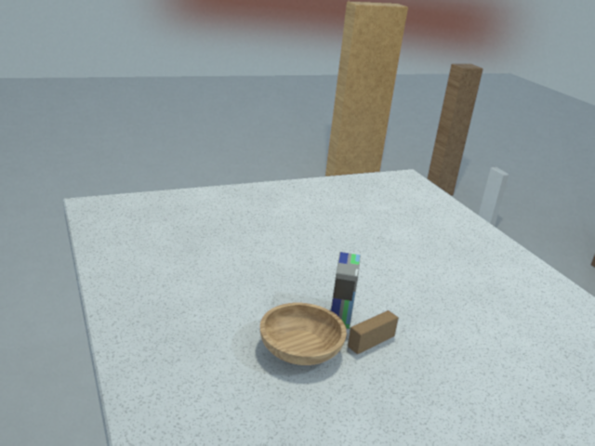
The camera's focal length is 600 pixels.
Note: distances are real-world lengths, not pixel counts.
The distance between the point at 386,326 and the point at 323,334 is 6.6 cm.
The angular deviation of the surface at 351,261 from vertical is 90 degrees.
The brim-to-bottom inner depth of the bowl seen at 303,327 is 2.2 cm.
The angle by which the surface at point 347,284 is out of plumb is 0 degrees.
